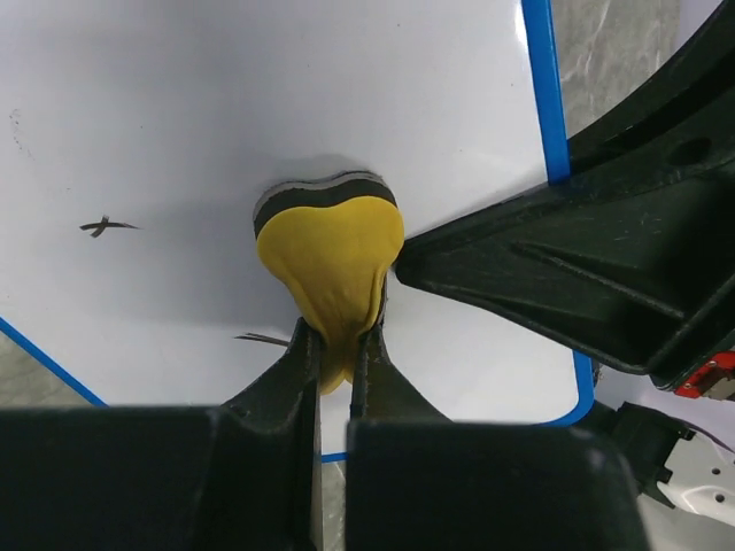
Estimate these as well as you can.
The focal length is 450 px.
**Question:** What is the depth value of the whiteboard near (x=230, y=115)? A rough figure will do. Don't use digits.
**Answer:** eleven centimetres

**Question:** What is the depth value of the point at (x=332, y=263)? A rough figure will do. Don't use digits.
**Answer:** twelve centimetres

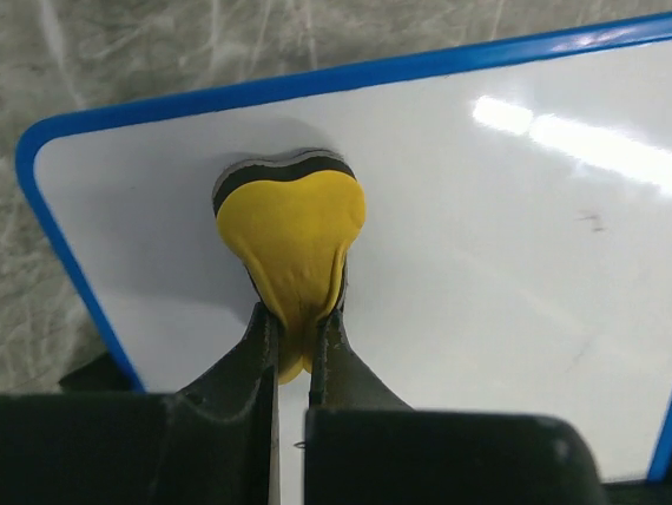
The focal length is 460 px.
**Question:** What is the depth value of the yellow eraser near (x=292, y=242)? A rough figure will do. Don't use digits.
**Answer:** twelve centimetres

**Question:** What is the depth value of the point at (x=158, y=288)? A rough figure will do. Don't use digits.
**Answer:** fifteen centimetres

